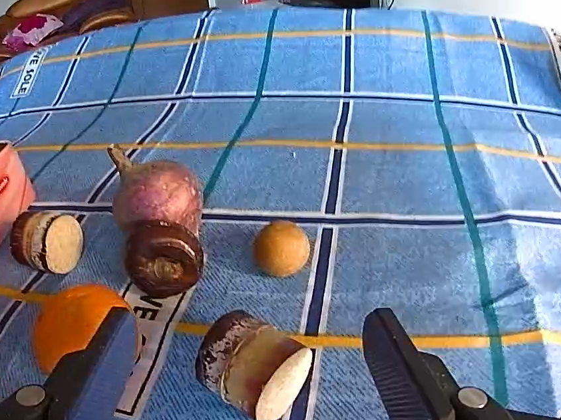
The physical width of the brown round fruit @ (282, 246) comes out to 26 millimeters.
The estimated distance from the brown round fruit @ (282, 246) to the small orange @ (68, 320) is 97 millimeters.
The small orange appears at a camera distance of 142 millimeters.
